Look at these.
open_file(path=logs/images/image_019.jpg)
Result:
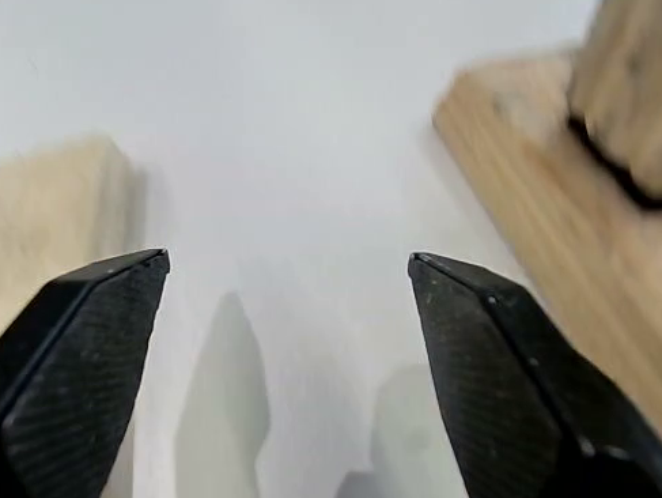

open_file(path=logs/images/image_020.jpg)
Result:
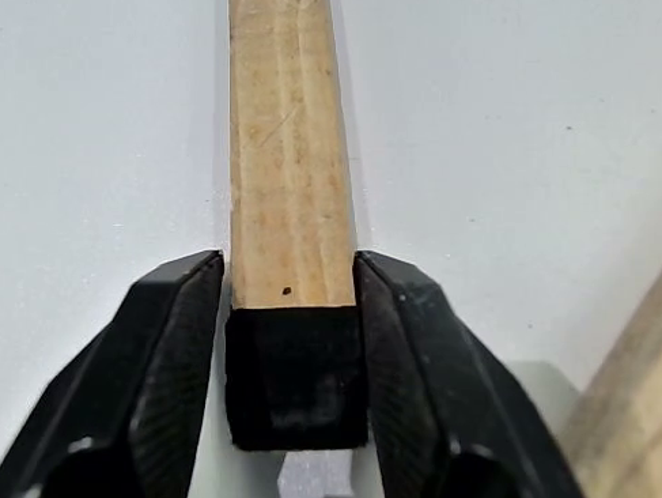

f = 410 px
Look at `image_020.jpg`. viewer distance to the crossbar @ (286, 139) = 10.2 centimetres
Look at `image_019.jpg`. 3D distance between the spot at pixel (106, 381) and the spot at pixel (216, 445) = 4.8 centimetres
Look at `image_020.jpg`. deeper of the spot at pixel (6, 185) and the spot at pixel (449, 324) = the spot at pixel (6, 185)
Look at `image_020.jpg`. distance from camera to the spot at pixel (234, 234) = 9.6 centimetres
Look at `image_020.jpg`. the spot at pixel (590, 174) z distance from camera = 10.8 centimetres
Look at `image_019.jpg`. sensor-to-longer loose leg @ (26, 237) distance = 11.2 centimetres
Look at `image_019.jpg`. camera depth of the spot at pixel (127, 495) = 9.9 centimetres
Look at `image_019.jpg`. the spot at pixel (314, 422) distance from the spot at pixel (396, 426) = 2.2 centimetres
